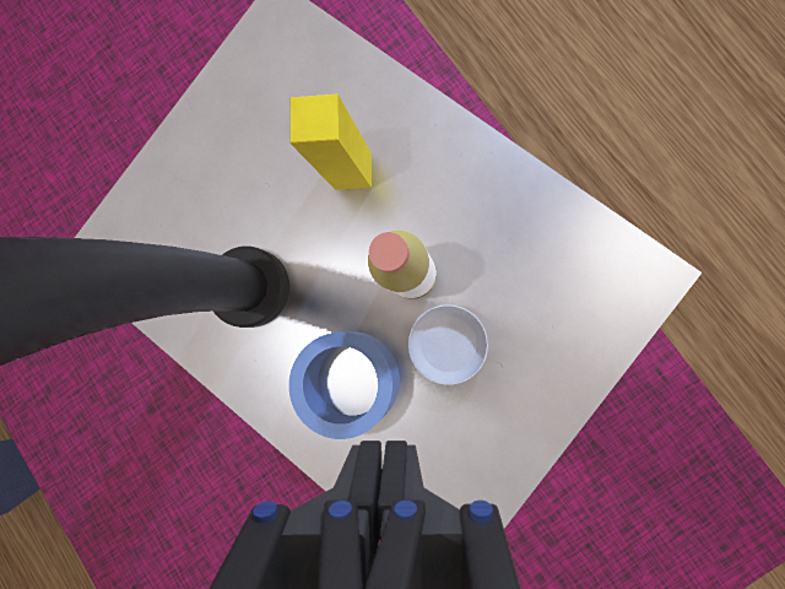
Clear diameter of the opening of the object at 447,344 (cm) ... 8 cm
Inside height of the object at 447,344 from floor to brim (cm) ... 2 cm
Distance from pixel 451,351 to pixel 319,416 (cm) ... 15 cm
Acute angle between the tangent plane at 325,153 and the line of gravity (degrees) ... 0 deg
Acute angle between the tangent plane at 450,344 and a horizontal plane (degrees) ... 0 deg
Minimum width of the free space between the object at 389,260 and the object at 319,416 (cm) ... 5 cm
